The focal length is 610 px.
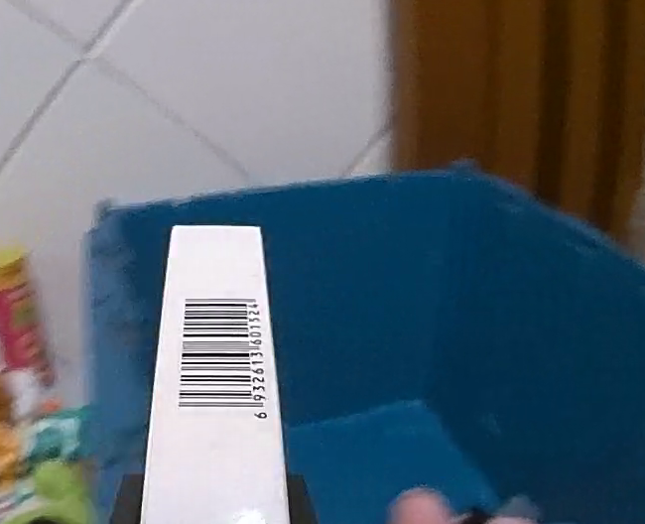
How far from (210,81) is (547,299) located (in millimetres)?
541

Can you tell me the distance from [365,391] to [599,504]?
0.343 m

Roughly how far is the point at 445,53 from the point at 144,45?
1.356ft

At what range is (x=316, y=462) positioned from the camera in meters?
0.668

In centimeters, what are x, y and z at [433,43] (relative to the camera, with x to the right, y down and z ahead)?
(16.2, -30.5, 81.2)

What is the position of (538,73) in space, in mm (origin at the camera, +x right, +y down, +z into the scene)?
(327, -281, 845)

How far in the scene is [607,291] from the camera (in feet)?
1.527

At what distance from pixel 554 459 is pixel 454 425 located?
0.180m

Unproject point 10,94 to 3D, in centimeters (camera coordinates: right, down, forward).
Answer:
(-40.5, -23.6, 72.4)

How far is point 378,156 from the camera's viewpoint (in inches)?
38.33

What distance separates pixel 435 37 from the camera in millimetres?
811

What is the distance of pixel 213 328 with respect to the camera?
0.127 meters

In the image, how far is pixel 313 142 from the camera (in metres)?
0.922

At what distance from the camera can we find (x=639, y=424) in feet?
1.402

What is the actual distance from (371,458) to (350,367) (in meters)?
0.111

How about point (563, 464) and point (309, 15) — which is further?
point (309, 15)

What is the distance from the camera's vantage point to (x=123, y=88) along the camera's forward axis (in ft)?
2.575

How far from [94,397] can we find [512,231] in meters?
0.429

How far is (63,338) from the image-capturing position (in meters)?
0.874

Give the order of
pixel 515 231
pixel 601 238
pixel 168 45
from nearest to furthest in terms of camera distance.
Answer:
pixel 601 238, pixel 515 231, pixel 168 45

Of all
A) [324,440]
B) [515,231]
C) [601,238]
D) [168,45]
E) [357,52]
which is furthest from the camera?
[357,52]

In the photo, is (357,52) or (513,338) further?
(357,52)

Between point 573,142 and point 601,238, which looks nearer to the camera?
point 601,238
